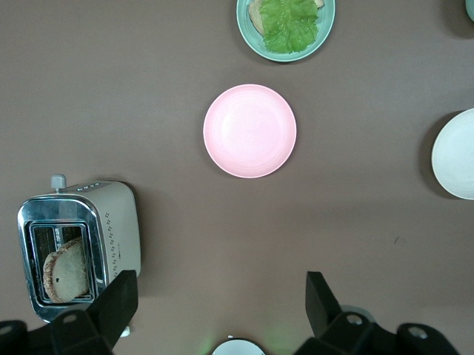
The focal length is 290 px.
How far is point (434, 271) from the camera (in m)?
0.674
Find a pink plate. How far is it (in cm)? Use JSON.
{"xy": [249, 131], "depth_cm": 63.5}
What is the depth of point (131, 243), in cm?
63.0
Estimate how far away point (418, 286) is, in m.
0.681
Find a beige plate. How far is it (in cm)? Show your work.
Location: (455, 155)
Opposite edges: (452, 118), (452, 194)
Span in the image = 194 - 118 = 76 px
Physical span ≈ 16.0 cm
Distance from the camera = focal length * physical span / span in the image = 290 * 16.0 / 76 = 61.1 cm
